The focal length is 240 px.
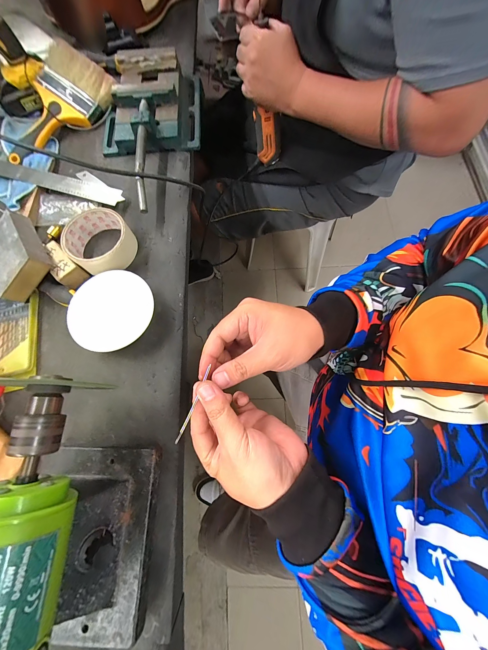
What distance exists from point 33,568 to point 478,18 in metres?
0.658

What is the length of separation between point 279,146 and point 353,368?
1.730ft

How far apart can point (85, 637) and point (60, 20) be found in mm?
947

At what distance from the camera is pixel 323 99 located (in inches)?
16.63

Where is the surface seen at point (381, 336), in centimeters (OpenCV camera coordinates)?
(16.8, 1.4, 30.0)

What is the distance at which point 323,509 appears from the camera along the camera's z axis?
0.199 meters

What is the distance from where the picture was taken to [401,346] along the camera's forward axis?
235 mm

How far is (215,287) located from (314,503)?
3.443 feet

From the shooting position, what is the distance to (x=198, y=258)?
1.109 meters

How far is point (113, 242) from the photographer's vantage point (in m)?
0.362

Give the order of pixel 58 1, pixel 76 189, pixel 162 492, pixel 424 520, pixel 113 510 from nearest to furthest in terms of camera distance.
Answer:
pixel 424 520
pixel 113 510
pixel 162 492
pixel 76 189
pixel 58 1

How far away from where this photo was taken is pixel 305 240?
1.123 m

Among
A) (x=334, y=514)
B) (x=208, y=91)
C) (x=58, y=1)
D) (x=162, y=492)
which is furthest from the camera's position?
(x=208, y=91)

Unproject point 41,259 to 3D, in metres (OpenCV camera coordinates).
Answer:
(-0.249, -0.080, 0.301)

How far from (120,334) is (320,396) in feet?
0.949

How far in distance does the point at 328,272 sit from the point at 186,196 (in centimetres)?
92.7

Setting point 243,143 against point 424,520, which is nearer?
point 424,520

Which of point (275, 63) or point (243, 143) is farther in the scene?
point (243, 143)

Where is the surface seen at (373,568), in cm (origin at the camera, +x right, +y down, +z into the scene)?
(10.8, 20.3, 20.4)

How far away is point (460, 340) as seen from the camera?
0.189m

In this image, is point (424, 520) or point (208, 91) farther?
point (208, 91)

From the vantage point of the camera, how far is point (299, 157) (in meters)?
0.567

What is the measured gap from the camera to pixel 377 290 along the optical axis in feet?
0.911
